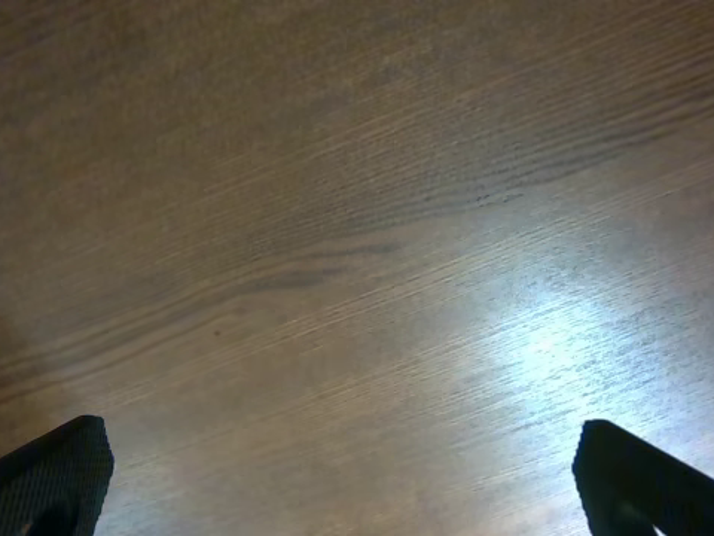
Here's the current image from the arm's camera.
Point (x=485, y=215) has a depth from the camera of 279 millimeters.
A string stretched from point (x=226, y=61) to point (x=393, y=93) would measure 87 millimeters.
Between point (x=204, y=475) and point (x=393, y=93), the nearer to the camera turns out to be point (x=393, y=93).
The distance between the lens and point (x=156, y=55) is 239 millimeters.
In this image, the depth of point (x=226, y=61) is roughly 243 millimeters.
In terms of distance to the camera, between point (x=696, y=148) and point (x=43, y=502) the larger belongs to point (x=696, y=148).
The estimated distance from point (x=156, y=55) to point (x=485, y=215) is 195 millimeters.
